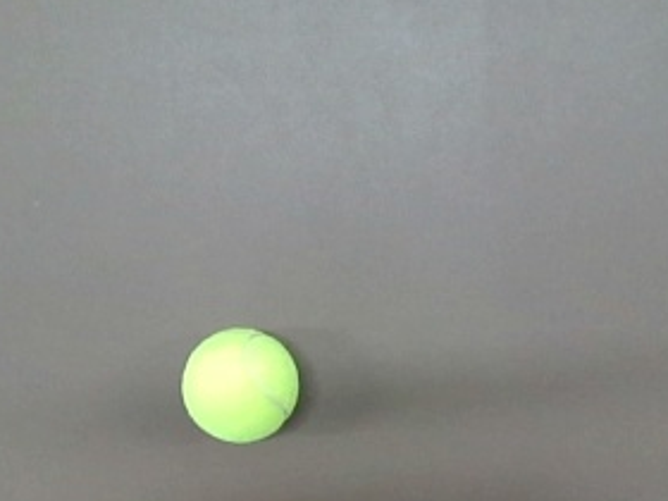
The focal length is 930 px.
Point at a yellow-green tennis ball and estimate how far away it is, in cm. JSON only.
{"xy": [242, 370], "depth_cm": 50.5}
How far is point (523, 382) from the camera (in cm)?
54.6
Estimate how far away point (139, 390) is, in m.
0.56
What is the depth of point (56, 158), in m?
0.53
